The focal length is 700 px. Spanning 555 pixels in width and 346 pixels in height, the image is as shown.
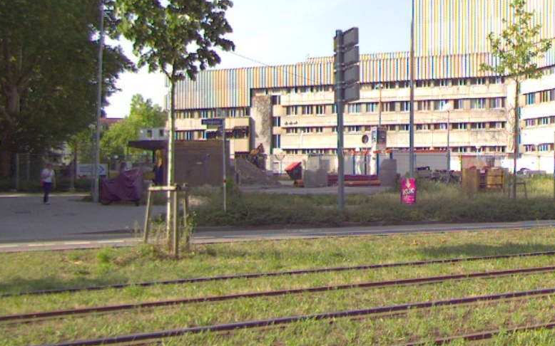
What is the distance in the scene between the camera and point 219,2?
11343mm

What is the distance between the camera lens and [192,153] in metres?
49.2

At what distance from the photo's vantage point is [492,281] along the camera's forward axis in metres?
8.58

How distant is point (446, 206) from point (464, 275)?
544 inches

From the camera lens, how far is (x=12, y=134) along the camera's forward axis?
148ft

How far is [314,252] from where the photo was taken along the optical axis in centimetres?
1134

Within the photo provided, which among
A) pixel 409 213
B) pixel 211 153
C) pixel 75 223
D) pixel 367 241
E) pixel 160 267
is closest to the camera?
pixel 160 267

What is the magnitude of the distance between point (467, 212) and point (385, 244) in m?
10.7

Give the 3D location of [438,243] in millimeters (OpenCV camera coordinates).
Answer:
(2901, 1238, 12378)

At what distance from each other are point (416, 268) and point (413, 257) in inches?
38.7

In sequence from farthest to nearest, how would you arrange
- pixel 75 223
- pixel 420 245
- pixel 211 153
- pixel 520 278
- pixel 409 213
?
pixel 211 153 > pixel 409 213 > pixel 75 223 > pixel 420 245 > pixel 520 278

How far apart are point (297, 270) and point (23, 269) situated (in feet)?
12.4

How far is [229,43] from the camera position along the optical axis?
12.0m

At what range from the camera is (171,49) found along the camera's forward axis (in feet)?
39.4

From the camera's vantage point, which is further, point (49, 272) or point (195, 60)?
point (195, 60)

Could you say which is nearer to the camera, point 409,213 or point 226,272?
point 226,272

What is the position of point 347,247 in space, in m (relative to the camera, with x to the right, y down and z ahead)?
(1.22, 1.22, 12.02)

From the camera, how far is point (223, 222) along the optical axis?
1984cm

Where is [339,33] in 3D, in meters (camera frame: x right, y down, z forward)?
(2.01, -4.33, 22.47)

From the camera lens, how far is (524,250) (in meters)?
11.3

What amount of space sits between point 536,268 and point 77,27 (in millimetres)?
45377

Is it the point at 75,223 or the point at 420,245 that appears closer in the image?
the point at 420,245

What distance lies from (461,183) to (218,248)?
2499 centimetres
